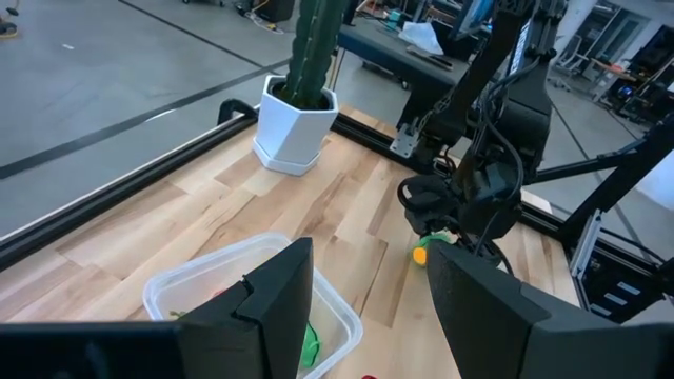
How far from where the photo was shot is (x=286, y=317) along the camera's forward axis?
0.073 metres

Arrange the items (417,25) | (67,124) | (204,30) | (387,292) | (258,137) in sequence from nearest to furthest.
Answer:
1. (387,292)
2. (258,137)
3. (417,25)
4. (67,124)
5. (204,30)

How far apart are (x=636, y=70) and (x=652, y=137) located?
5.743 metres

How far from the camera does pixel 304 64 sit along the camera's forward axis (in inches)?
21.41

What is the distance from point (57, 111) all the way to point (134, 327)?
2.488m

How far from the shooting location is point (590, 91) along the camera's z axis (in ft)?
16.447

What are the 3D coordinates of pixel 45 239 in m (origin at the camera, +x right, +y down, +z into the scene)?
(-0.342, 0.054, 0.392)

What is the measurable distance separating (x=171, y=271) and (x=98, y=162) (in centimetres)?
174.3

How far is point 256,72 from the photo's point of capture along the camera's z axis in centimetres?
316.0

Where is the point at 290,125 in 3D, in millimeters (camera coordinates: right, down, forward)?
(-82, -110, 563)

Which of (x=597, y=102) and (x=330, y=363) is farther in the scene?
(x=597, y=102)

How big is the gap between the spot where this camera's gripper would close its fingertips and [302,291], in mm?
30

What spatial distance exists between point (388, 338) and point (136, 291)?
0.312 metres

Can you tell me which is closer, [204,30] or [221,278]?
[221,278]

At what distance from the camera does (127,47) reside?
8.934 ft

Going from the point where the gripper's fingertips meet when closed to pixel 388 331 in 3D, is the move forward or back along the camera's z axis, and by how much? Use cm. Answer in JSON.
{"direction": "forward", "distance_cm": 34.5}

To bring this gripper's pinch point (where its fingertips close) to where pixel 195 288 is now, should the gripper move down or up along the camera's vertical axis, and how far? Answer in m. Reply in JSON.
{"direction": "down", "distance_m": 0.085}

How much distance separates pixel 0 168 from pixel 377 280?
186.5 centimetres

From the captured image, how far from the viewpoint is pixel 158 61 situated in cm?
272.4

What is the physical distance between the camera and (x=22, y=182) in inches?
58.47

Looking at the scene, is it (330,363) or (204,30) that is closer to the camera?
(330,363)

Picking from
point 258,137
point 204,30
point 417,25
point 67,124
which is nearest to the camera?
point 258,137

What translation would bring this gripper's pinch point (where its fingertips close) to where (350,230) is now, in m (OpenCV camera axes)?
(0.007, 0.044, 0.472)

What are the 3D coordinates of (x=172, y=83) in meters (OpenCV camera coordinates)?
(-1.252, -0.814, 2.528)

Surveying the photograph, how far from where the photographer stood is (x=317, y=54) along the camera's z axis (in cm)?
53.6

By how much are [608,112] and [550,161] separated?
2.676 metres

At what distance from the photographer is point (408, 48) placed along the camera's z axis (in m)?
1.089
